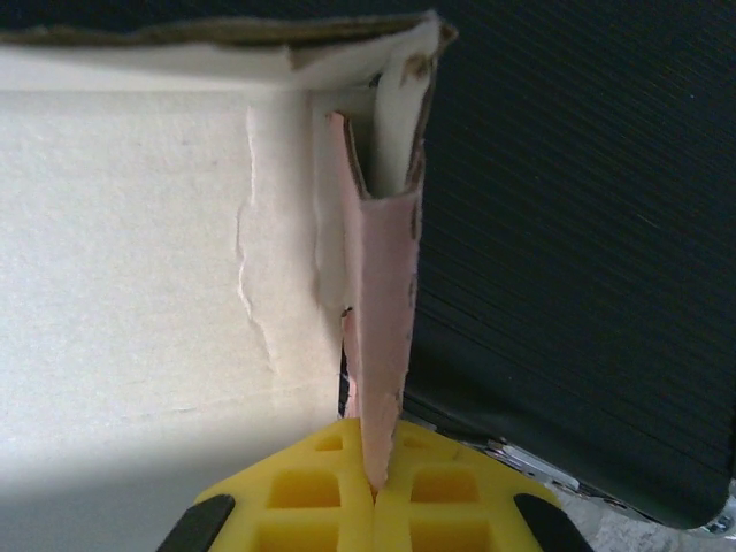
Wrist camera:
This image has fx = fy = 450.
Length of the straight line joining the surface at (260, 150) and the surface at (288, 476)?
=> Around 0.068 m
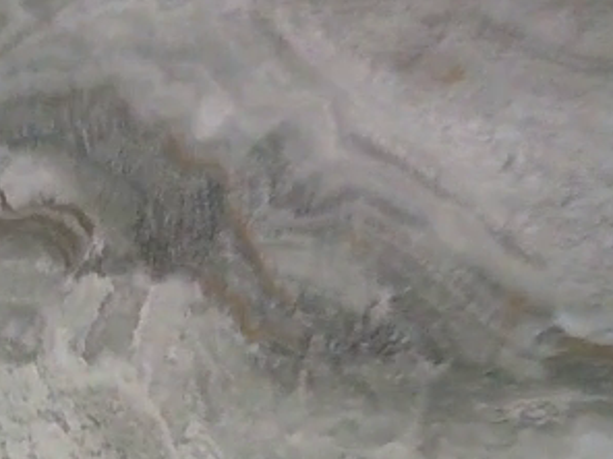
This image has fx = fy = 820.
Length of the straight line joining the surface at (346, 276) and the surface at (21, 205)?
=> Around 0.092 m
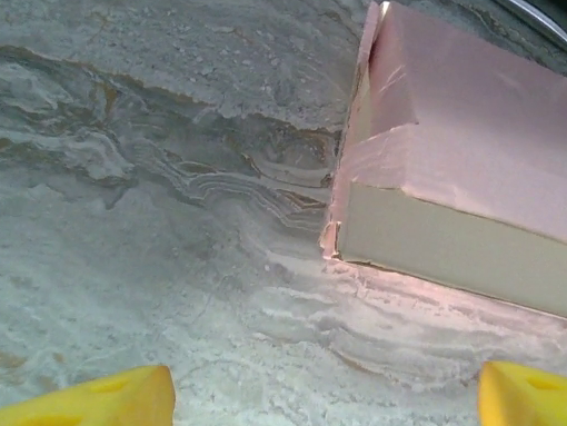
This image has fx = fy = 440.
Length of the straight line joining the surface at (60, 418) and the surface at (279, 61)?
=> Around 0.209 m
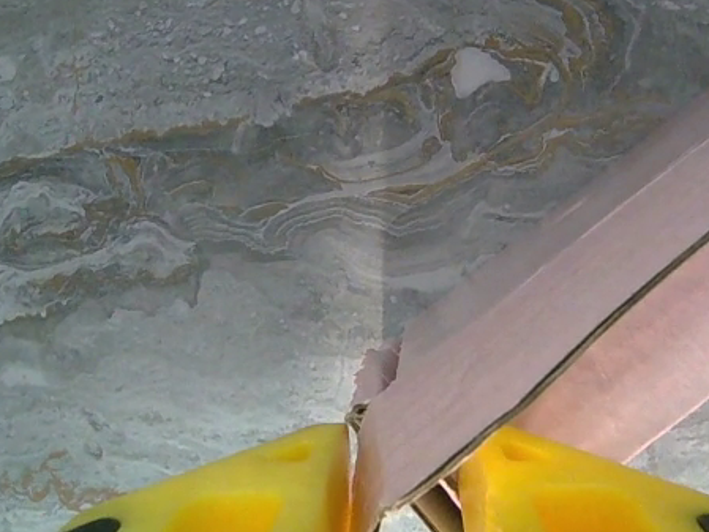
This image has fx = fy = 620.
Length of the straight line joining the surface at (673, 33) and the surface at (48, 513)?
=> Around 0.289 m
